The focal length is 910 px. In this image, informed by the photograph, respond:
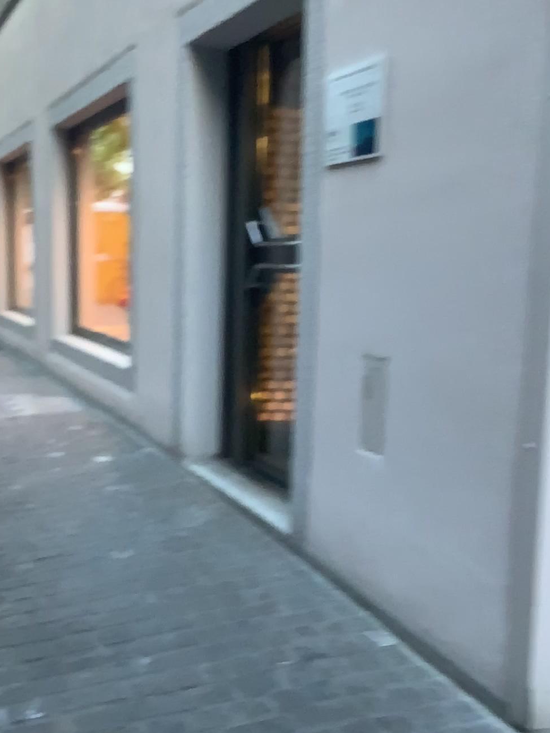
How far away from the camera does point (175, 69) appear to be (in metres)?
4.63

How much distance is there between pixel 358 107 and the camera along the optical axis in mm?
2913

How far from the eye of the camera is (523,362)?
224 centimetres

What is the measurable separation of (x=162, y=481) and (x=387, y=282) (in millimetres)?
1975

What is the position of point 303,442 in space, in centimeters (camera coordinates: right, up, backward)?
(10, -29, -339)

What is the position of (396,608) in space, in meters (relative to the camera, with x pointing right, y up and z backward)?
(0.37, -0.74, -2.77)

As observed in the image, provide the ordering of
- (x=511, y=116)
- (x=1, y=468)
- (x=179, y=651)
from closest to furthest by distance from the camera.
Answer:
(x=511, y=116) → (x=179, y=651) → (x=1, y=468)

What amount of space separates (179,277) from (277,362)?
2.37 feet

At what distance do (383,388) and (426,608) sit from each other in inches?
26.7

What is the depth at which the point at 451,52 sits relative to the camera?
8.10 feet

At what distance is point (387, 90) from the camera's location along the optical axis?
2787 mm

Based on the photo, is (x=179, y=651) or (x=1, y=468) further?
(x=1, y=468)

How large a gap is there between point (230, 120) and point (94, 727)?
299 cm

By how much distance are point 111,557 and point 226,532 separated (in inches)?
20.0

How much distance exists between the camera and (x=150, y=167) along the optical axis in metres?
4.92

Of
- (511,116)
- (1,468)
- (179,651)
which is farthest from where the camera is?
(1,468)

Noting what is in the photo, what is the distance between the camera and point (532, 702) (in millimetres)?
2240

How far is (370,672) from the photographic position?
99.5 inches

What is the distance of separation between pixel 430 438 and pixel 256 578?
93cm

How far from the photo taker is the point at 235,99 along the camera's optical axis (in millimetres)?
4384

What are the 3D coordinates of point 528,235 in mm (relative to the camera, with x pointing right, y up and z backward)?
(617, 320, -2211)
